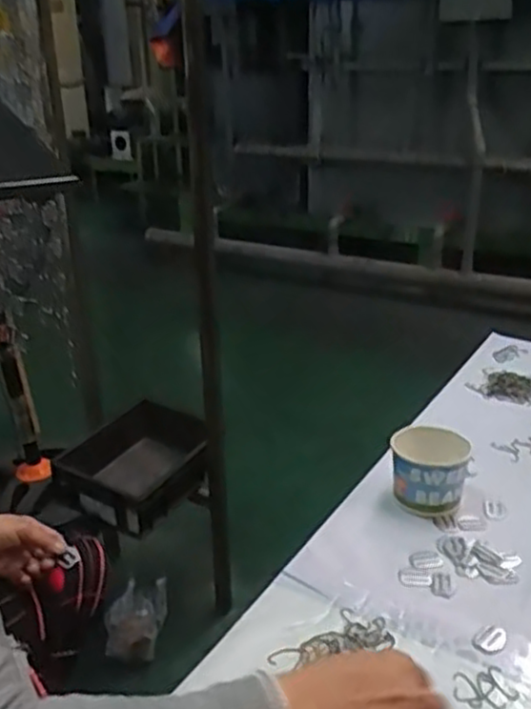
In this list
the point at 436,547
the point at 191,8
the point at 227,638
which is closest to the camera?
the point at 227,638

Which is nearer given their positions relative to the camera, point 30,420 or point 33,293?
point 33,293

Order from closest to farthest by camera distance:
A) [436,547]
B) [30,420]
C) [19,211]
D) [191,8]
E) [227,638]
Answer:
[227,638], [436,547], [19,211], [191,8], [30,420]

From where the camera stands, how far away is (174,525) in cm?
186.5

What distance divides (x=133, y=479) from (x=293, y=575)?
1182mm

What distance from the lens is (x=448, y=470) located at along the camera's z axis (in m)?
0.825

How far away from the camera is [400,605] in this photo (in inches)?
28.24

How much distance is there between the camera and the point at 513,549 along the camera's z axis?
80.0 cm

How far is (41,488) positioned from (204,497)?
2.657ft

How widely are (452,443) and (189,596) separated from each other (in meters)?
1.257

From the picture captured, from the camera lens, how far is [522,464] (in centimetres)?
96.8

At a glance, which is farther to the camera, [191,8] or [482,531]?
[191,8]

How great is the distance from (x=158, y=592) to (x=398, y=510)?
1046 millimetres

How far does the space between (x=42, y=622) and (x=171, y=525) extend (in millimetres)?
1012

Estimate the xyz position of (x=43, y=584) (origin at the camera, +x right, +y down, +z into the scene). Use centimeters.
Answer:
(-26.2, 27.2, 84.4)

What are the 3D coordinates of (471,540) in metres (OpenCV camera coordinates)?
(0.234, 0.212, 0.812)

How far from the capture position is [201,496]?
1.788m

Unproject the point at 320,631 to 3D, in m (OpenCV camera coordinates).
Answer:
(0.053, 0.266, 0.686)

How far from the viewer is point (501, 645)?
2.189 feet

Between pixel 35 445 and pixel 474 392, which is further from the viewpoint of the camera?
pixel 35 445

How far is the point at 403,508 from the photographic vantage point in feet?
2.814

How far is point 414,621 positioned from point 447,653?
0.047 m

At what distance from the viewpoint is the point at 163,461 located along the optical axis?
6.171ft
